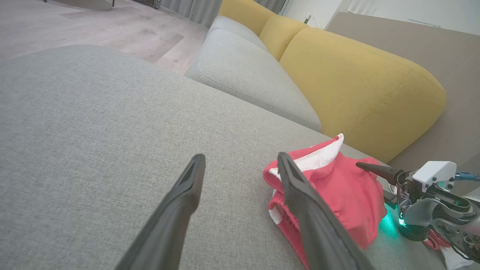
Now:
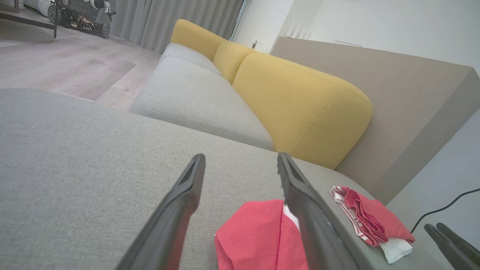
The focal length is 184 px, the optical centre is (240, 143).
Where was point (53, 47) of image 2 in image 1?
[112, 15]
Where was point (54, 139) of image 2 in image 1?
[132, 92]
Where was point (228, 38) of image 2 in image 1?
[277, 12]
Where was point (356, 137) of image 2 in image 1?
[419, 132]
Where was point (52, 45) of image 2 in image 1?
[111, 13]
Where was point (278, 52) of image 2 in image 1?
[335, 28]
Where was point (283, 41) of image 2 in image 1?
[342, 16]
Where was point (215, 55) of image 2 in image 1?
[262, 29]
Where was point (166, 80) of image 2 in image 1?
[218, 51]
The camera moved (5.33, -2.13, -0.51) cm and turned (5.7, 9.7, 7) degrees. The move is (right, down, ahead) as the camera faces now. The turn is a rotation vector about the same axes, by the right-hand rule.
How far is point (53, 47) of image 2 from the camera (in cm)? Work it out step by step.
In image 1: (112, 15)
Lens distortion: too large to triangulate
Estimated depth ≈ 146.2 cm
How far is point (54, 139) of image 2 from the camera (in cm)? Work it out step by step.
In image 1: (132, 92)
Lens distortion: too large to triangulate
Estimated depth ≈ 25.2 cm
